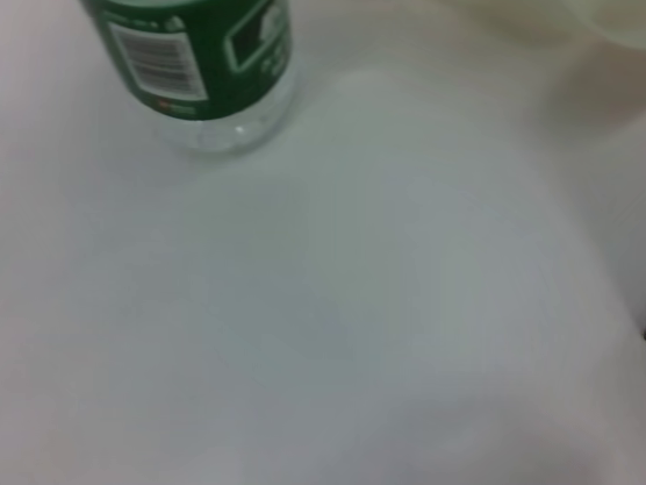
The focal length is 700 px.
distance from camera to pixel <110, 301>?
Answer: 23.3 centimeters.
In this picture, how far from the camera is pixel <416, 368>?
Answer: 22.3 centimeters.
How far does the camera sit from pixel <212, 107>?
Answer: 22.0 centimeters.
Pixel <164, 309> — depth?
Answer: 23.2 centimeters.
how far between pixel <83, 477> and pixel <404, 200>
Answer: 13.5 centimeters.
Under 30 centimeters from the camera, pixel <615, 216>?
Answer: Yes.
